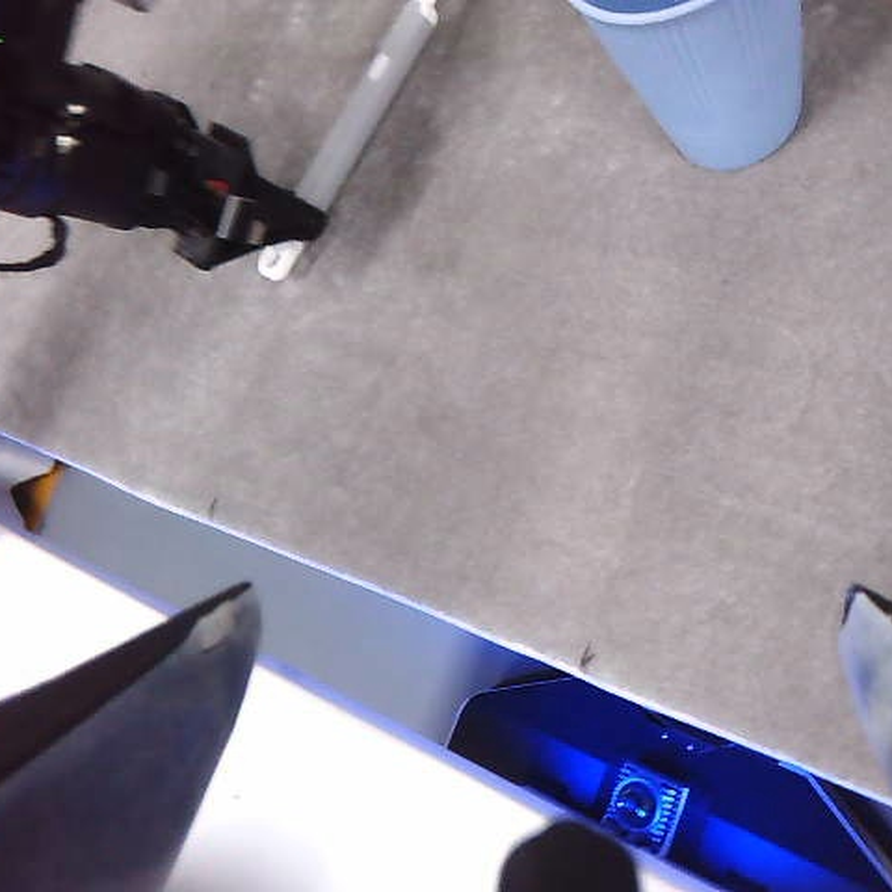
**Robot, is the cup brush at x=357, y=121 under 23 centimetres from your finger tips? Reply YES or NO.**
NO

